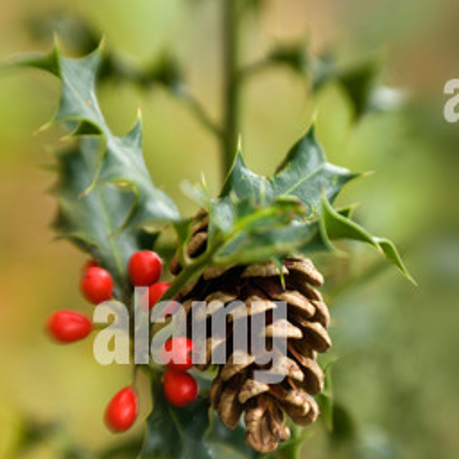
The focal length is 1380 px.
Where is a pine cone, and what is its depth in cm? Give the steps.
Location: (285, 361)
Edges: (203, 212), (284, 440)
Span in pixels = √((284 - 203)² + (440 - 212)²) = 242 px
True span ≈ 5.1 cm
Depth = focal length × true span / span in pixels = 1380 × 5.1 / 242 = 29.1 cm
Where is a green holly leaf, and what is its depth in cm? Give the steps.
Location: (99, 173)
Edges: (56, 47), (121, 277)
Span in pixels = √((121 - 56)² + (277 - 47)²) = 239 px
True span ≈ 5.3 cm
Depth = focal length × true span / span in pixels = 1380 × 5.3 / 239 = 30.6 cm
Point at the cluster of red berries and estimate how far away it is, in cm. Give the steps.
Location: (169, 355)
Edges: (94, 260), (174, 406)
Span in pixels = √((174 - 94)² + (406 - 260)²) = 166 px
True span ≈ 3.6 cm
Depth = focal length × true span / span in pixels = 1380 × 3.6 / 166 = 29.9 cm
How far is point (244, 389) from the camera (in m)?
0.286
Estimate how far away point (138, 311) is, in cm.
30.7
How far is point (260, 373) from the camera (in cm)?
28.6
